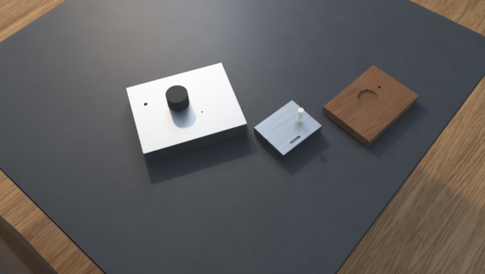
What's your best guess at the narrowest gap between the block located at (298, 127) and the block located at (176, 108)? 0.5 inches
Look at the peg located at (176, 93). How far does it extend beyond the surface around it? 1.2 inches
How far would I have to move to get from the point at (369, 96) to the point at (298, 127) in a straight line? 6.9 inches
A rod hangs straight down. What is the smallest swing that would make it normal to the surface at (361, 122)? 0°
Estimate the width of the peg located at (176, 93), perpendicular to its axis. 1.8 inches
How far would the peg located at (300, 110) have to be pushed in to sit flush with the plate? 1.4 inches
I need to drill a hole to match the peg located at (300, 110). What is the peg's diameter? 0.4 inches
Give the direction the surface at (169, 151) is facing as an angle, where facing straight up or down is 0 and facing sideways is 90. 90°
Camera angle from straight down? 33°
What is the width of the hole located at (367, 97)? 1.7 inches
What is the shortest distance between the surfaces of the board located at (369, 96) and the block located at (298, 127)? 1.5 inches
